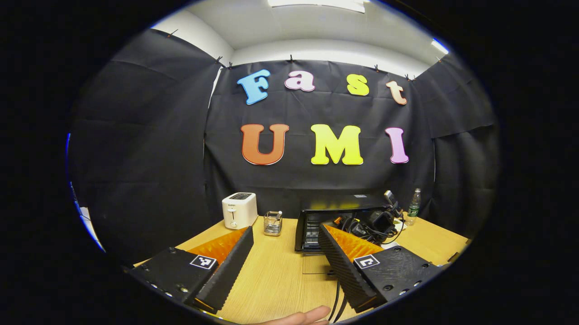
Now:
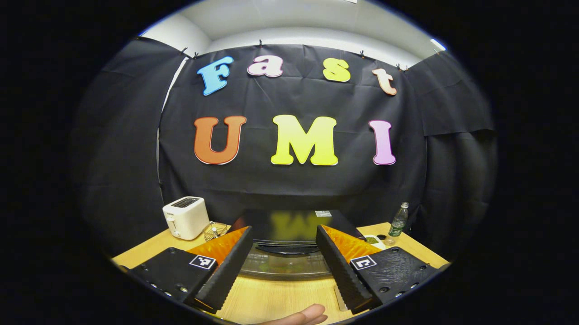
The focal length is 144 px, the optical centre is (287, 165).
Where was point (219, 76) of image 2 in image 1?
[259, 87]
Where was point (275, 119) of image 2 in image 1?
[312, 127]
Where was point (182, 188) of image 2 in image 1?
[228, 185]
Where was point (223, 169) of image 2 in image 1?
[269, 169]
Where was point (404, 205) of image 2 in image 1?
[417, 190]
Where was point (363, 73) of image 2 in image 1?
[378, 86]
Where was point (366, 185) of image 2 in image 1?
[385, 181]
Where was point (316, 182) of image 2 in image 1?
[347, 178]
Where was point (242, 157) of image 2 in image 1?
[286, 159]
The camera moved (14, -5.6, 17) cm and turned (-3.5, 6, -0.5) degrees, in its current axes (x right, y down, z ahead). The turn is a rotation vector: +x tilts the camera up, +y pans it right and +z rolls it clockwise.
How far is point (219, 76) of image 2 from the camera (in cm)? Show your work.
Same point in image 1: (259, 87)
Lens distortion: too large to triangulate
Depth ≈ 68.8 cm
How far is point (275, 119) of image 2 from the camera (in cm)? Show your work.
Same point in image 1: (312, 127)
Lens distortion: too large to triangulate
Depth ≈ 71.1 cm
